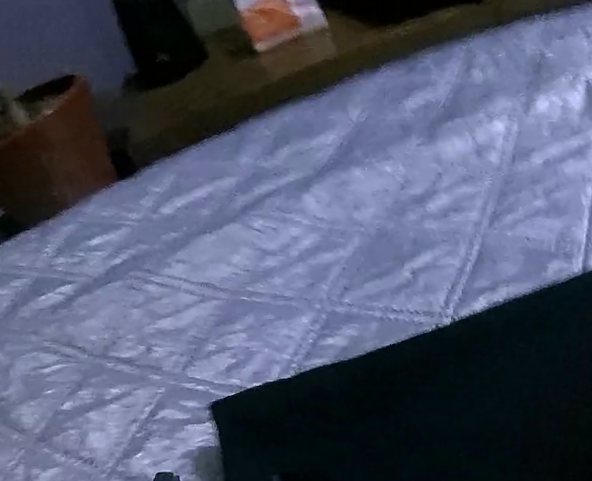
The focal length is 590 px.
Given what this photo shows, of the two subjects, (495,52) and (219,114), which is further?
(219,114)

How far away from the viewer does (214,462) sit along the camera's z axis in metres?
0.173

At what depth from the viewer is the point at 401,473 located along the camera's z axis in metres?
0.149

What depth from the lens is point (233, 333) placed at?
217 millimetres

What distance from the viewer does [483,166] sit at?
0.254m

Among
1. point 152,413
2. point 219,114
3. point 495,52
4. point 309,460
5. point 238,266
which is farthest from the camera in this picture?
point 219,114

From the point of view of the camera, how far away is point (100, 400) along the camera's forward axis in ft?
0.686

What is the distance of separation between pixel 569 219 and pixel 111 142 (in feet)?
2.271

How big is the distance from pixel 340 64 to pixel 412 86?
0.470m

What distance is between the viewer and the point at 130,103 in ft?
2.948

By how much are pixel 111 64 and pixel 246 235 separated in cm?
88.7

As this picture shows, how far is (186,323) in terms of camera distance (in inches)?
9.04

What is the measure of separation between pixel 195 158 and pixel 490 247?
19.1 cm

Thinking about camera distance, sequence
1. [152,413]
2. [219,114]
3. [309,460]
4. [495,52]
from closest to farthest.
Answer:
[309,460] < [152,413] < [495,52] < [219,114]

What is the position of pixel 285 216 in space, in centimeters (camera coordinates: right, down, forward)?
(-0.5, -1.1, 26.7)

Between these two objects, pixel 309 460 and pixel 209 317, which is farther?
pixel 209 317

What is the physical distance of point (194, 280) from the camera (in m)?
0.249

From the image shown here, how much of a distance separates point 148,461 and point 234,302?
2.89 inches

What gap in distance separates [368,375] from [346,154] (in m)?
0.148

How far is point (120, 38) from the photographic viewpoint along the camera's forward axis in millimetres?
1013

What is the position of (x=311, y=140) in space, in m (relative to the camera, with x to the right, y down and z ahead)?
(0.009, -0.054, 0.317)

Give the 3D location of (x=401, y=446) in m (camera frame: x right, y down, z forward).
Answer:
(0.030, 0.056, 0.154)
